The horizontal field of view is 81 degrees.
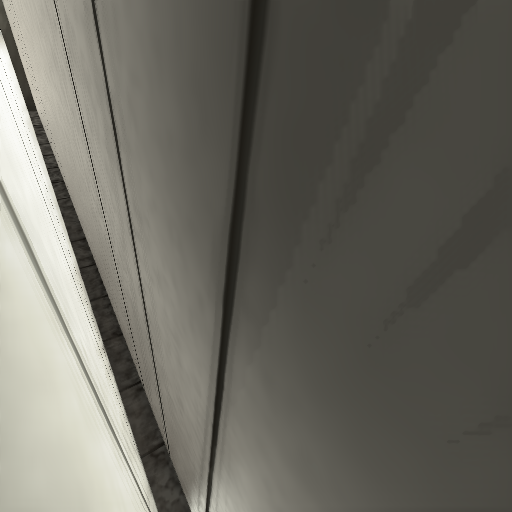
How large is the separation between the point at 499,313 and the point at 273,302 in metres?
0.11

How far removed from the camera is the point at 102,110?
41.8cm

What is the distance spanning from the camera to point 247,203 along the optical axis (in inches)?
6.44

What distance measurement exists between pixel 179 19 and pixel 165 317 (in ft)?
1.24

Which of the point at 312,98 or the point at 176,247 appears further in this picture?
the point at 176,247

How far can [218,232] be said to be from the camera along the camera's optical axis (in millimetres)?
206

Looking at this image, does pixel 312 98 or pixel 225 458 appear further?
pixel 225 458

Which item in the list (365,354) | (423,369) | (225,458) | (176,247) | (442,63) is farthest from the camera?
(225,458)

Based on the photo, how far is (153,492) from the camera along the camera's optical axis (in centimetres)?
109.8

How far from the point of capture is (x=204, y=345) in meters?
0.32

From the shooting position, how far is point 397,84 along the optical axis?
0.08 meters

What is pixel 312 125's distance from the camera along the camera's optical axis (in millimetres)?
110

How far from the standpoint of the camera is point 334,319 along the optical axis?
13.0 centimetres

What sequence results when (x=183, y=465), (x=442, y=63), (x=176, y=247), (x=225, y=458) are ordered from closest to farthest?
1. (x=442, y=63)
2. (x=176, y=247)
3. (x=225, y=458)
4. (x=183, y=465)

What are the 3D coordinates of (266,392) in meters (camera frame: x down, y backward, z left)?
(0.097, -0.214, -0.007)

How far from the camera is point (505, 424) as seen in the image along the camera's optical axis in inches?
3.25

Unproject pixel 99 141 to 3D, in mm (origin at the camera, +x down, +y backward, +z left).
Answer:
(-195, -511, 266)

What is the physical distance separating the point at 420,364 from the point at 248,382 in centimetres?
16.4

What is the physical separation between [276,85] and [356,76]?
0.129ft

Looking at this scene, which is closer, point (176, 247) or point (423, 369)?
point (423, 369)

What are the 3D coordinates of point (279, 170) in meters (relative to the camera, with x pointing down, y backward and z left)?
(-0.038, -0.133, -0.010)

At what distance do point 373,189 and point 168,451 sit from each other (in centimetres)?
141.0

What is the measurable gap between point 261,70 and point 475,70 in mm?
83
